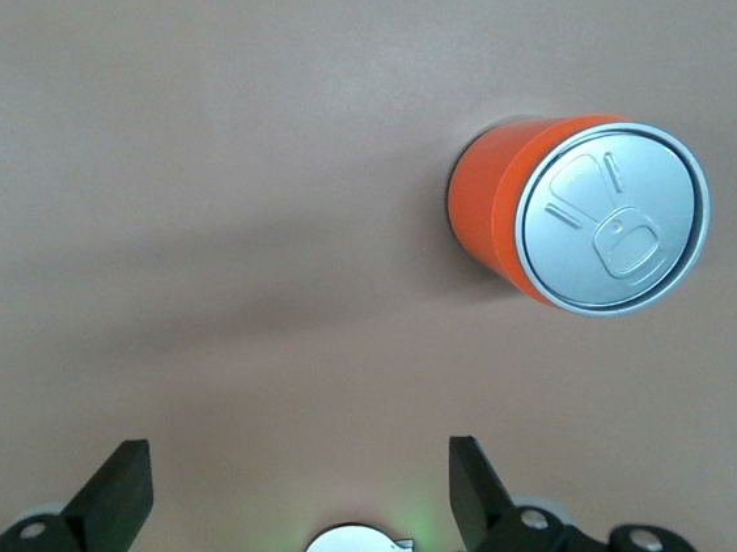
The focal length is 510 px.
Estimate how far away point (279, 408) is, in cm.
67.6
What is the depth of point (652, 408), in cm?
68.5
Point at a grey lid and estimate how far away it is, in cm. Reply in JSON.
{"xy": [614, 206], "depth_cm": 42.2}
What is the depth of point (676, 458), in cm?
70.3
